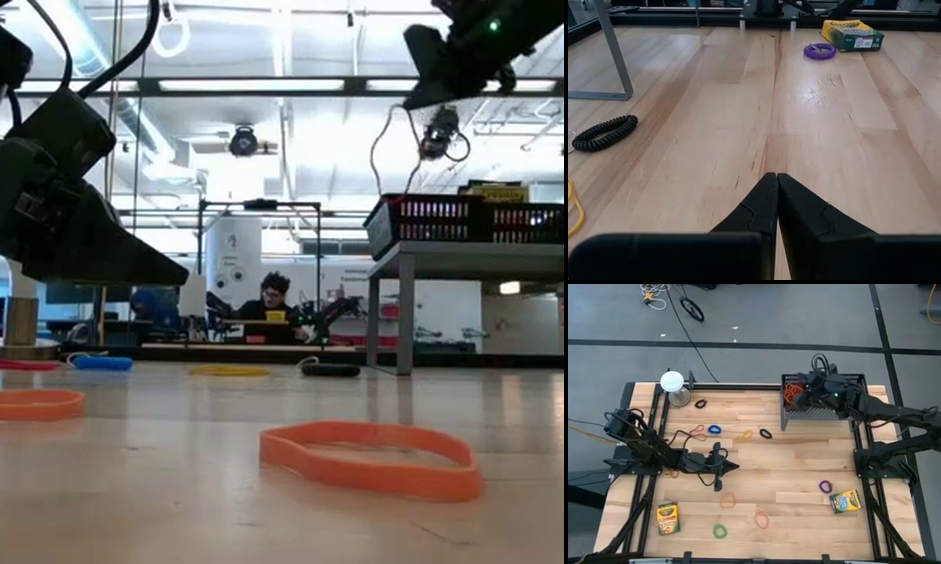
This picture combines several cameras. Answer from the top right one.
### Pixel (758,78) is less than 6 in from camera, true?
no

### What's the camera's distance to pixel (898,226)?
Estimated at 17.0 cm.

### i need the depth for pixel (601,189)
It's roughly 19.8 cm from the lens.

